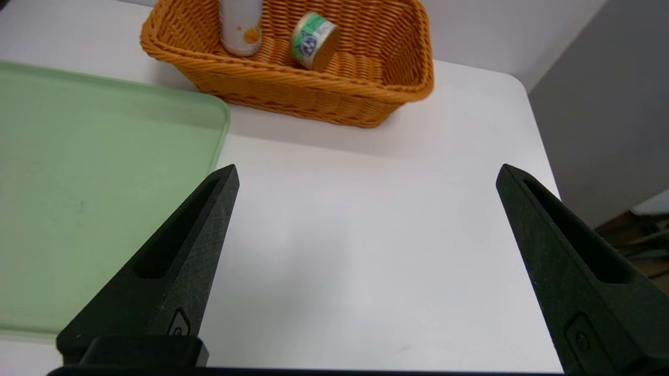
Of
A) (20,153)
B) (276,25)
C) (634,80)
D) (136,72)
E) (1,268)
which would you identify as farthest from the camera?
(634,80)

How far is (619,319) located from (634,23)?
688mm

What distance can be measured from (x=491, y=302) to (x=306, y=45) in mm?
342

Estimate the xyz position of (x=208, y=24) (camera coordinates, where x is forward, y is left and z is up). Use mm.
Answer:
(422, 161, 208)

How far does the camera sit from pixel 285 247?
32.0 centimetres

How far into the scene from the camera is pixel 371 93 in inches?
13.03

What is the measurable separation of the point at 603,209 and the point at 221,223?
0.95 m

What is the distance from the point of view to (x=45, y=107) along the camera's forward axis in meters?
0.35

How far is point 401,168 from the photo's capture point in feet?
1.29

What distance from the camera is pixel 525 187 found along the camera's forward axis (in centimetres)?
10.2

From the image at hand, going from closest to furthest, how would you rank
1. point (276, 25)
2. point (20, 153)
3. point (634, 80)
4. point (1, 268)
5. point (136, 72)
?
point (1, 268) < point (20, 153) < point (136, 72) < point (276, 25) < point (634, 80)

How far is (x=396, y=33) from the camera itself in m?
0.45

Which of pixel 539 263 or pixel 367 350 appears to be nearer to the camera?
pixel 539 263

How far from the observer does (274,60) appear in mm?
447

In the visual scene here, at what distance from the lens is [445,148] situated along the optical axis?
1.381ft

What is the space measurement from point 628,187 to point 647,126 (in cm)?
15.7

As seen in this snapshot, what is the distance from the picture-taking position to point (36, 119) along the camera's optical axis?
346 mm

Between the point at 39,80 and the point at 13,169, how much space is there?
0.12 m

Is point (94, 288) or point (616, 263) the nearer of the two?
point (616, 263)

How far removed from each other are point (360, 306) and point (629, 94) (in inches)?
25.32

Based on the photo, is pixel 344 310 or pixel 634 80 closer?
pixel 344 310

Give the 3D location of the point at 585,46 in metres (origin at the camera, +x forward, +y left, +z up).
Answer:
(0.566, -0.419, 0.243)

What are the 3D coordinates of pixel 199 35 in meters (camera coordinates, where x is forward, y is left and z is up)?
(0.408, 0.166, 0.187)
